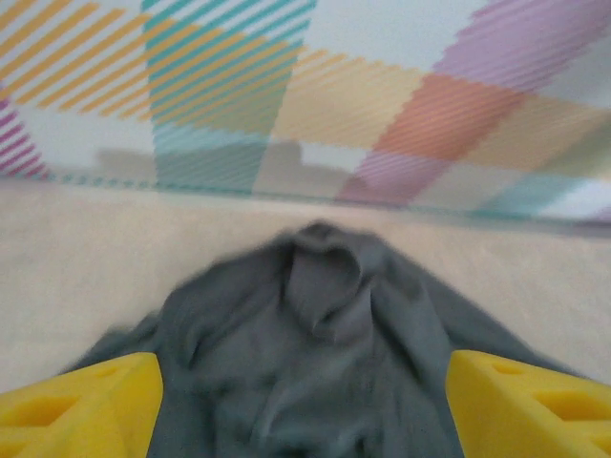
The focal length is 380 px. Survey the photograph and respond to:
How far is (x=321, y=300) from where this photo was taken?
31.5 cm

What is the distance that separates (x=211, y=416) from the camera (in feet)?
0.89

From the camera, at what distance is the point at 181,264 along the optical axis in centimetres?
31.1

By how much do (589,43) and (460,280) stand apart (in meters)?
0.23

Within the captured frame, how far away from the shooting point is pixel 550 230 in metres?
0.46

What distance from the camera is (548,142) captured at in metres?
0.32

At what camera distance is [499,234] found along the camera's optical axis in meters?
0.43

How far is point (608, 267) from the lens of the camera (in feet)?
1.50

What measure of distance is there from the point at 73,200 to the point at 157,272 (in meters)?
0.09

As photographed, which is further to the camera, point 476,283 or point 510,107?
point 476,283

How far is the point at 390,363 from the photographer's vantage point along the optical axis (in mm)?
323

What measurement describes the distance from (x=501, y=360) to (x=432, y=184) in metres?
0.32

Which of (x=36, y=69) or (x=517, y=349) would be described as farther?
(x=517, y=349)

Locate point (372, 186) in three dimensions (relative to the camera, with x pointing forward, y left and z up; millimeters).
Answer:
(371, -72, 43)

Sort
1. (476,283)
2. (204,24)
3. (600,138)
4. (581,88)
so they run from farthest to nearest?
(476,283) → (600,138) → (581,88) → (204,24)

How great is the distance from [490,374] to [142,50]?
22.9 centimetres

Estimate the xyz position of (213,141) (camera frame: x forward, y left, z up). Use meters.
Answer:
(0.291, 0.067, 0.069)
